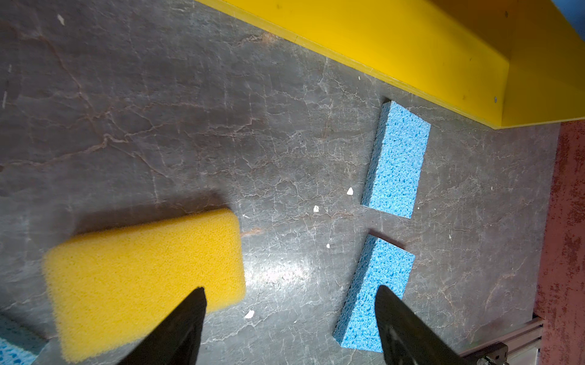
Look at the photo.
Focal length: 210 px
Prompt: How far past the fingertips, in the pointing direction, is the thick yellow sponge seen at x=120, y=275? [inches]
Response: 1.3

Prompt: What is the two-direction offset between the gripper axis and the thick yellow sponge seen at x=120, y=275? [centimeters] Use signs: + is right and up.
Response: -10.8, -2.3

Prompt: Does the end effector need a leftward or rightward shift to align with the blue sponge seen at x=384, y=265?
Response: right

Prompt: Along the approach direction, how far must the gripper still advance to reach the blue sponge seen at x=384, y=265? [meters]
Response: 0.116

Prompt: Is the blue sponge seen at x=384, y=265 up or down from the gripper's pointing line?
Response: down

